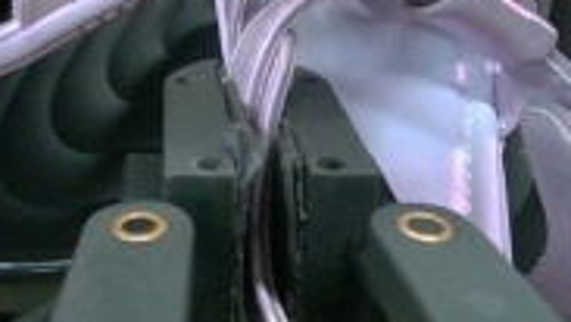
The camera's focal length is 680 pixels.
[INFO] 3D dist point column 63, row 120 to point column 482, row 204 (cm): 18.1
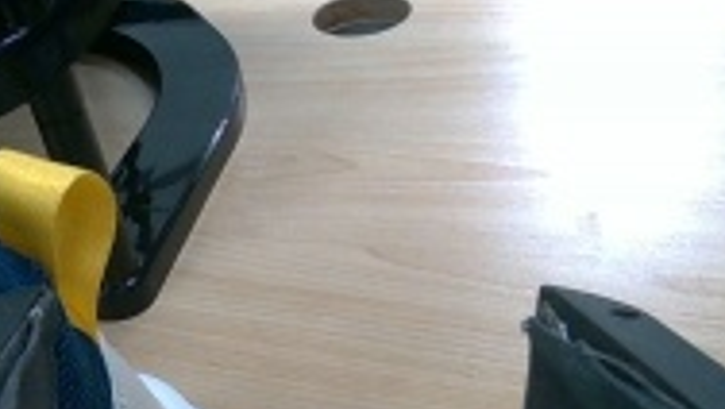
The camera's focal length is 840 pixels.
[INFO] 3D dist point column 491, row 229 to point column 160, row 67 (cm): 18.2
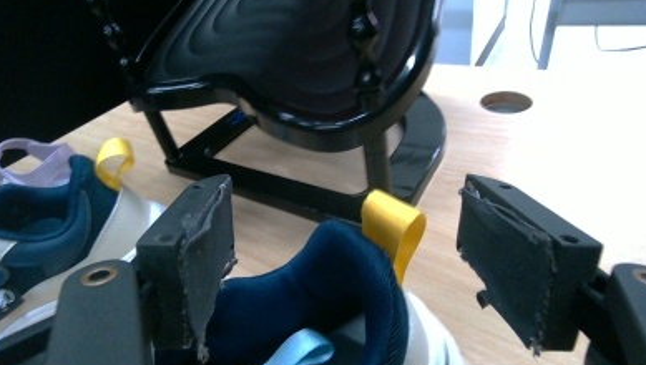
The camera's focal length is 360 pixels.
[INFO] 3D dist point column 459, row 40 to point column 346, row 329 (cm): 170.4
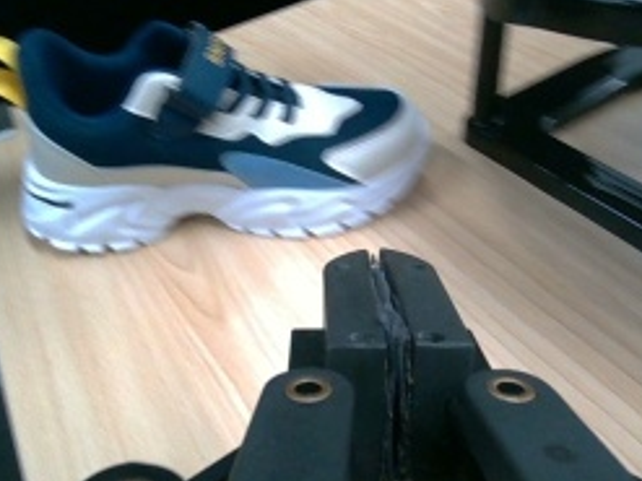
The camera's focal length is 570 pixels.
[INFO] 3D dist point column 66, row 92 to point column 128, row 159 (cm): 4.3
